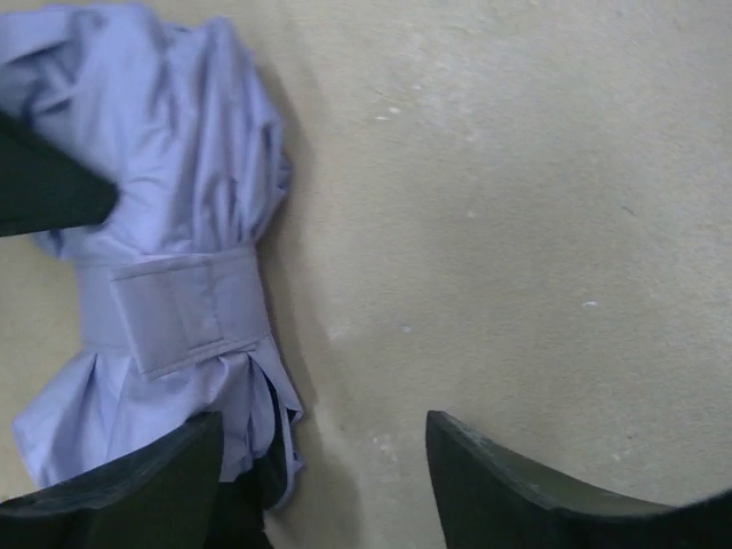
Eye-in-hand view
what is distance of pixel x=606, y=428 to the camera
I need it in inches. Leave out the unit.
6.1
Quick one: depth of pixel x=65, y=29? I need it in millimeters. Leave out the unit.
140
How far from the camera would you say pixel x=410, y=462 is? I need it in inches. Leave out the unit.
6.8
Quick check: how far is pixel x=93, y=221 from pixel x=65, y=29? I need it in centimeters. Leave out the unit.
5.7
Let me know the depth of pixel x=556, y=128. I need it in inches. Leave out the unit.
6.1
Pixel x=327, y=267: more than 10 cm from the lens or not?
yes
